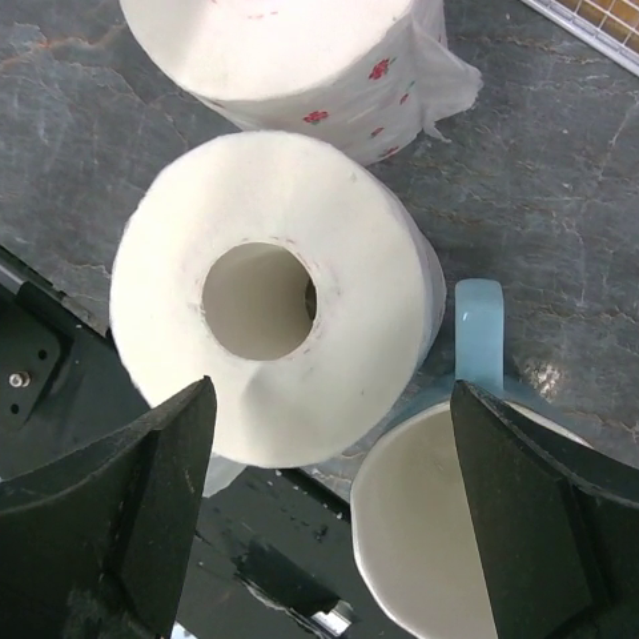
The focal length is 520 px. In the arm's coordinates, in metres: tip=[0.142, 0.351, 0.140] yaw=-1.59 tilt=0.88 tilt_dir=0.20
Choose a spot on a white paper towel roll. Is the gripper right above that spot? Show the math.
White paper towel roll: at (356, 73)
Going straight down, the gripper lands at: (342, 387)
Offset right in the picture: about 0.004 m
Offset up in the picture: about 0.099 m
Picture right, in the arm's axes = (cos(yaw), sin(yaw)) = (cos(-1.59), sin(-1.59)) = (-0.019, -1.000)
Picture up, in the arm's axes = (-sin(yaw), cos(yaw)) = (1.000, -0.019)
Move = offset right * picture right + offset up * picture up = 0.004 * (-0.019, -1.000) + 0.099 * (1.000, -0.019) = (0.099, -0.006) m
Goal = tip + move = (0.142, 0.351) + (0.099, -0.006) = (0.241, 0.345) m
Distance to move = sqrt(0.099^2 + (-0.006)^2) = 0.099 m
Lined up (within 0.02 m)? 0.099 >= 0.02, so no
